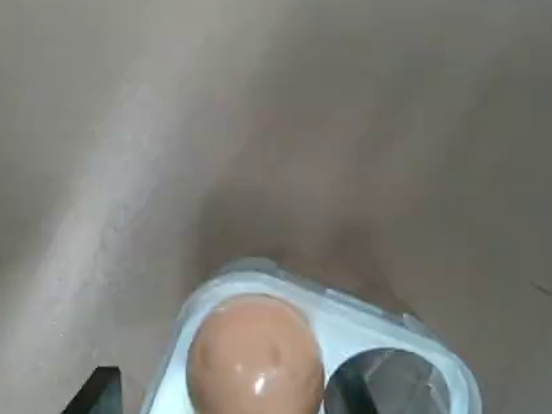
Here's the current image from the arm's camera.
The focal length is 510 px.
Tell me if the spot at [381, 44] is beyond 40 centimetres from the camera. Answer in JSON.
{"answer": false}
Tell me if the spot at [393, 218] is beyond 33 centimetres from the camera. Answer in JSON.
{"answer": false}
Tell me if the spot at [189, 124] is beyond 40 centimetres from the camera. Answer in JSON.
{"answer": false}
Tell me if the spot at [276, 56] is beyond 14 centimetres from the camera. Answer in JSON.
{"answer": true}
